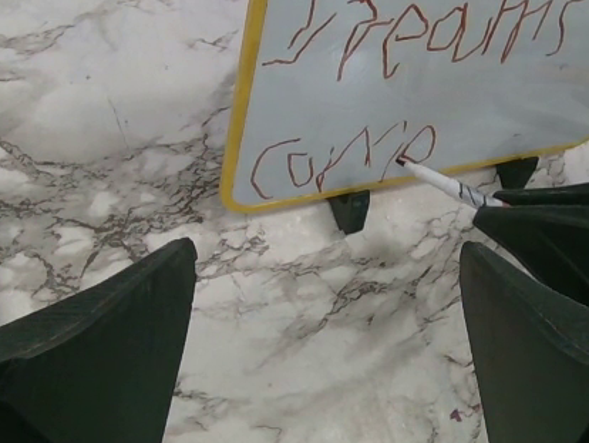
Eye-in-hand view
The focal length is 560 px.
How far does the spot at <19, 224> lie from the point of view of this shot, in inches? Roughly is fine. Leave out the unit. 12
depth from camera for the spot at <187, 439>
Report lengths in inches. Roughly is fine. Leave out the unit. 12
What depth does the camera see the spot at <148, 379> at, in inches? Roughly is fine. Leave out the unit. 5
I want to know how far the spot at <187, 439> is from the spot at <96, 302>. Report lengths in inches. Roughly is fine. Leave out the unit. 9
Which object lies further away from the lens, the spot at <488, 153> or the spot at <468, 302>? spot at <488, 153>
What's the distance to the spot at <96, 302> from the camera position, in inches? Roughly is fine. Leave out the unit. 4
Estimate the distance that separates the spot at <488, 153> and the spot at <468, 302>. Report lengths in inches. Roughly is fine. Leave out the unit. 10
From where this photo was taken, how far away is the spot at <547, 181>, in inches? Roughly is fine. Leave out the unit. 17
